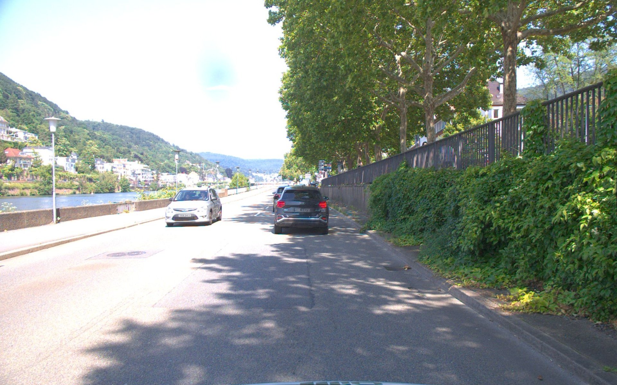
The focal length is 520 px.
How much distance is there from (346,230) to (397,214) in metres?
2.62

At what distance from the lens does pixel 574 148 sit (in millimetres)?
6567

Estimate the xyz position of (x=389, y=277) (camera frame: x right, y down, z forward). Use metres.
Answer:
(1.36, 1.49, 9.24)

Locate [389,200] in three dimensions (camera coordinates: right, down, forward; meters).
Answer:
(2.56, 0.35, 17.36)

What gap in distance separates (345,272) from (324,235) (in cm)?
699

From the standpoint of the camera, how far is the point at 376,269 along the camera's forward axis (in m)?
10.1

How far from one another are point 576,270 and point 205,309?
14.3 feet

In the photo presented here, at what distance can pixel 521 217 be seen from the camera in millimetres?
7175

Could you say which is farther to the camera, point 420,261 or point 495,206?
point 420,261

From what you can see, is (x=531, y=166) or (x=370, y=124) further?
(x=370, y=124)

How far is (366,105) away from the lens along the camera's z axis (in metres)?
38.3

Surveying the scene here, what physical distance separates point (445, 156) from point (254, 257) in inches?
215

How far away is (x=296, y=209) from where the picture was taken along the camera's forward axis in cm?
1625

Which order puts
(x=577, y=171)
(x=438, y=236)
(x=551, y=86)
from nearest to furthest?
1. (x=577, y=171)
2. (x=438, y=236)
3. (x=551, y=86)

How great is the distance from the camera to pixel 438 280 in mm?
8567

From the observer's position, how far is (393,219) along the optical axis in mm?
16836

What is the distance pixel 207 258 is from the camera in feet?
36.5

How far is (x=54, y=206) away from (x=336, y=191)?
29.5 m

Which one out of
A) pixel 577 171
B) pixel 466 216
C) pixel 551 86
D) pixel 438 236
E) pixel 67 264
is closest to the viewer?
pixel 577 171

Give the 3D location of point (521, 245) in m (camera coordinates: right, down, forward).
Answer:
(2.91, 0.75, 7.28)

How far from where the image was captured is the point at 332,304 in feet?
22.4

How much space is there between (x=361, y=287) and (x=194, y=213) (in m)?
13.5

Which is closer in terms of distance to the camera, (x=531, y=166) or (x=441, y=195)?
(x=531, y=166)
